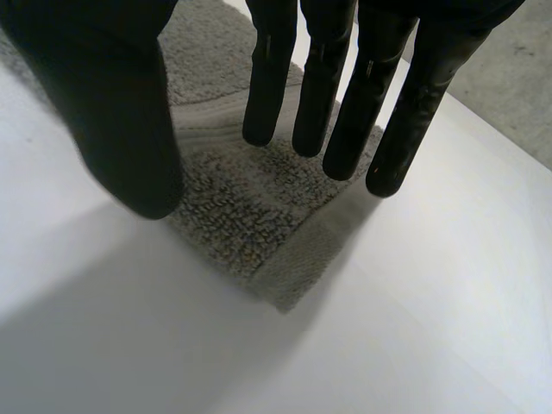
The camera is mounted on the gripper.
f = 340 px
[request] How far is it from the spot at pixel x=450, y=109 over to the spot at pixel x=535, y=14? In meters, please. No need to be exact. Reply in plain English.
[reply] About 0.17 m apart.
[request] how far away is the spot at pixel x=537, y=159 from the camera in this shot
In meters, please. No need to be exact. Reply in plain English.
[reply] 0.56 m, roughly.
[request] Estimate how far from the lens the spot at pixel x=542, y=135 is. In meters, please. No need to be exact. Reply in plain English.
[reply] Roughly 0.55 m from the viewpoint.
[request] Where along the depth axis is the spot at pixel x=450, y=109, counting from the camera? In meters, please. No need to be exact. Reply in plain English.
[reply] The camera is 0.53 m from the spot at pixel x=450, y=109.
